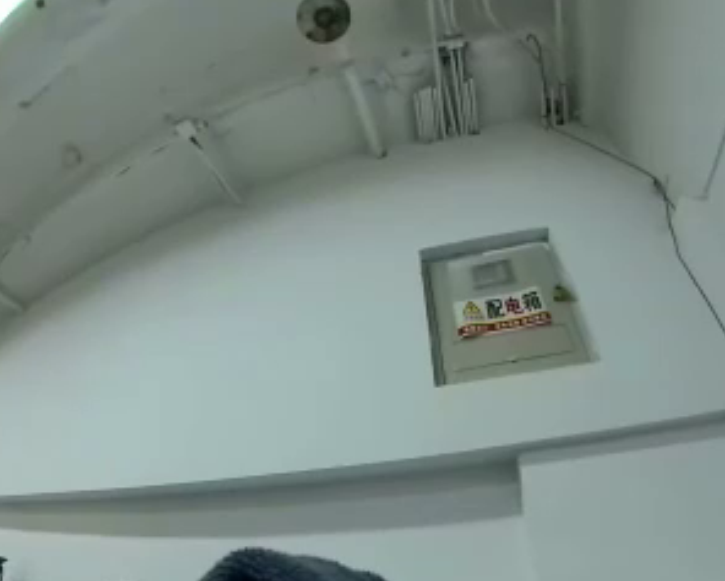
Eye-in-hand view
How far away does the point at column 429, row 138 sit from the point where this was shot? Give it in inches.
around 79.3 in
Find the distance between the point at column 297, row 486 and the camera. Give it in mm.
around 1055 mm
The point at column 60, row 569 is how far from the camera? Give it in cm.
around 108.3 cm
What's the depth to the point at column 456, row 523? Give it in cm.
around 84.3 cm
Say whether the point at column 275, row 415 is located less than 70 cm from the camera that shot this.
nope
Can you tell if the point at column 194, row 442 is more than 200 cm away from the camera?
nope
